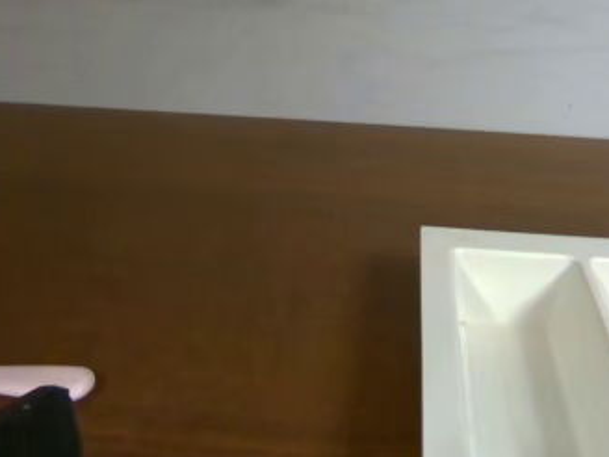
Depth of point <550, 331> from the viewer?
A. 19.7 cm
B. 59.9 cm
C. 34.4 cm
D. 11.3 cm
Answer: C. 34.4 cm
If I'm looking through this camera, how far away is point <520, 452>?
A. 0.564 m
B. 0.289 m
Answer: B. 0.289 m
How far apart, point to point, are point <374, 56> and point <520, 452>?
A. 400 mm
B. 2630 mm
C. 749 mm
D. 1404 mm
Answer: A. 400 mm
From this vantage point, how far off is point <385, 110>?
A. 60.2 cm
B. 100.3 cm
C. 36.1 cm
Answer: A. 60.2 cm
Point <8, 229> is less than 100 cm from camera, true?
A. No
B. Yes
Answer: B. Yes
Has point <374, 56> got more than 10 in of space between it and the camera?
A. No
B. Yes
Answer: B. Yes
